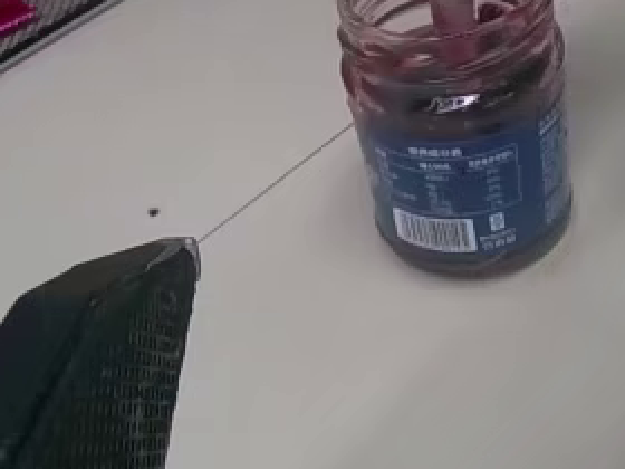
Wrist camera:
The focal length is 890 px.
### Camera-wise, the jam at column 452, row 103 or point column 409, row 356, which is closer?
In the comparison between the jam at column 452, row 103 and point column 409, row 356, the closer to the camera is the jam at column 452, row 103.

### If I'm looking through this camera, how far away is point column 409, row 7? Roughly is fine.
The depth of point column 409, row 7 is 22cm.

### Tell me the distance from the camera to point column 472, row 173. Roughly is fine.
The photo places point column 472, row 173 at a depth of 22cm.

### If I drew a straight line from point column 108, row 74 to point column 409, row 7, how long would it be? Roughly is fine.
Straight-line distance, point column 108, row 74 to point column 409, row 7: 19cm.

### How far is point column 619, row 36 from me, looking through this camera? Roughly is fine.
The z-distance from the camera to point column 619, row 36 is 31cm.

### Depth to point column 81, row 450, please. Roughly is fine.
The depth of point column 81, row 450 is 7cm.

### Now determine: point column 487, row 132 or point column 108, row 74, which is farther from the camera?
Comparing how far point column 487, row 132 and point column 108, row 74 are from the camera, the farther is point column 108, row 74.

